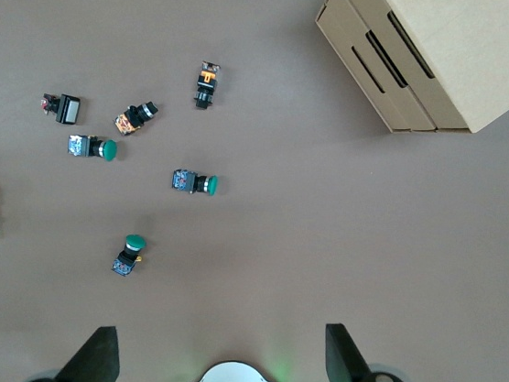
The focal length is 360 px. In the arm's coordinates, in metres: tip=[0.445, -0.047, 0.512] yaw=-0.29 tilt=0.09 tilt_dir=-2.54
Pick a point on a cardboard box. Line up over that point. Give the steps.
Cardboard box: at (439, 53)
Going straight down, the gripper lands at: (251, 183)
Gap right in the image ≈ 0.213 m
Gap up in the image ≈ 0.176 m
Image right, in the arm's axes = (cos(yaw), sin(yaw)) = (cos(-0.29), sin(-0.29)) = (0.958, -0.286)
Image up, in the arm's axes = (-sin(yaw), cos(yaw)) = (0.286, 0.958)
Move = gap right × image right + gap up × image up = 0.213 × (0.958, -0.286) + 0.176 × (0.286, 0.958) = (0.254, 0.108) m
Goal = tip + move = (0.445, -0.047) + (0.254, 0.108) = (0.699, 0.061) m
Length of the move = √(0.254² + 0.108²) = 0.276 m
Lined up before moving (within 0.02 m)? 0.276 ≥ 0.02, so no
